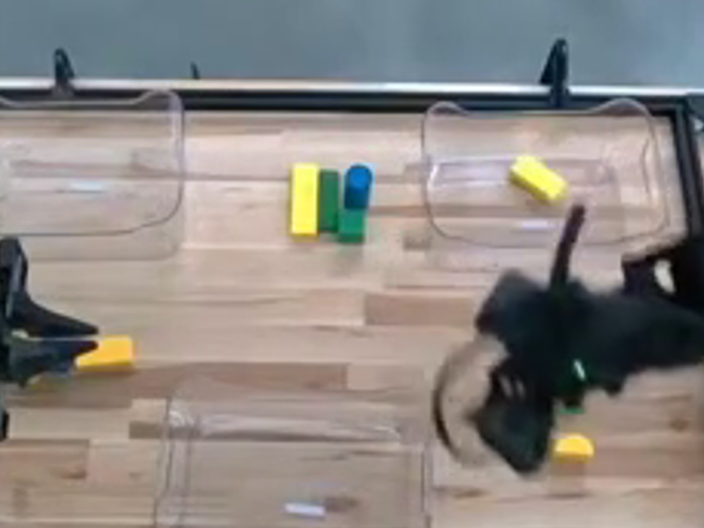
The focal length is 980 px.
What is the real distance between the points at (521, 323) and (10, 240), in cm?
48.5
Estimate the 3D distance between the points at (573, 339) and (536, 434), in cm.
12.1
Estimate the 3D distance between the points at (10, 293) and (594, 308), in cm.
53.5
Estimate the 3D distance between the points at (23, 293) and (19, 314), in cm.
2.1
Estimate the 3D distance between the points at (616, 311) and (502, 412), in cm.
13.0
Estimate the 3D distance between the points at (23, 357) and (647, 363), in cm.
51.7
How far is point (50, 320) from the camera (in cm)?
88.6
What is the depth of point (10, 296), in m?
0.898
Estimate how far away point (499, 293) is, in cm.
72.8
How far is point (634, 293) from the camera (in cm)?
64.4
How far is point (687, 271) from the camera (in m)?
0.634
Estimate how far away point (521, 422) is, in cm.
70.8
